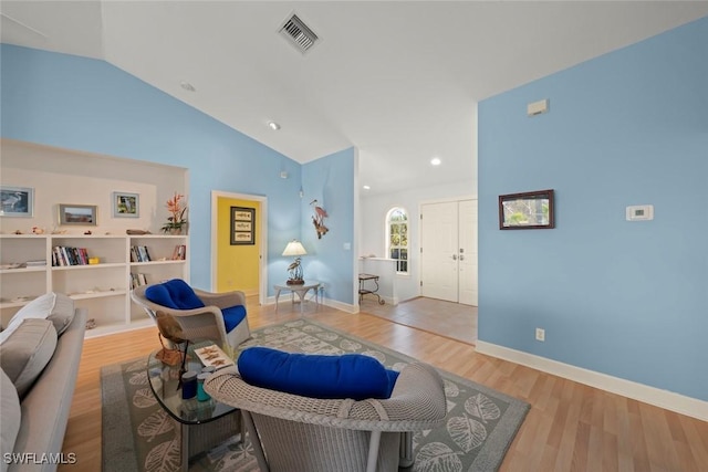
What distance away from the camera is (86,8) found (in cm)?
256

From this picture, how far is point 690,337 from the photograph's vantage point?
6.17ft

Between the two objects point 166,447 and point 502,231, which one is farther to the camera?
point 502,231

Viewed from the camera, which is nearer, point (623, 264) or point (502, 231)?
point (623, 264)

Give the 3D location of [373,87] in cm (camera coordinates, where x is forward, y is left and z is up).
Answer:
(297, -22, 165)

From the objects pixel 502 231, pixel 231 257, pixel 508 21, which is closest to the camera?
pixel 508 21

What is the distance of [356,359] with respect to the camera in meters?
0.88

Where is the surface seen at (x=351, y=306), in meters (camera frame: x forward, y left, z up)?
(4.37, 0.05, -1.16)

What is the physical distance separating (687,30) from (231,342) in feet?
14.6

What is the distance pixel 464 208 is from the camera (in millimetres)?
5160

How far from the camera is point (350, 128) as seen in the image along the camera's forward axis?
3836 millimetres

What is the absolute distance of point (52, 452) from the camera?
2.87 ft

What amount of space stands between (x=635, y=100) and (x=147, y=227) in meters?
5.58

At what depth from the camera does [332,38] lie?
242 cm

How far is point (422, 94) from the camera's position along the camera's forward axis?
9.73 ft

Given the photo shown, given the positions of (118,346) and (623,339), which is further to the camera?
(118,346)

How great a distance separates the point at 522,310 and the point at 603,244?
0.87 meters

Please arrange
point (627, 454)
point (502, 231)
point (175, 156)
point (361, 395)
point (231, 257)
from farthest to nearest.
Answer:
1. point (231, 257)
2. point (175, 156)
3. point (502, 231)
4. point (627, 454)
5. point (361, 395)

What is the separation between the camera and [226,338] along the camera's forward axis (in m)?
2.40

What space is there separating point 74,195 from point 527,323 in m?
5.43

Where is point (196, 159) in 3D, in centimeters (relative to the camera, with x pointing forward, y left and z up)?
(411, 244, 118)

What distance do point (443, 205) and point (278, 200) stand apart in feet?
10.9

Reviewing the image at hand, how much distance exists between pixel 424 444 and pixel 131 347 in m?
3.21
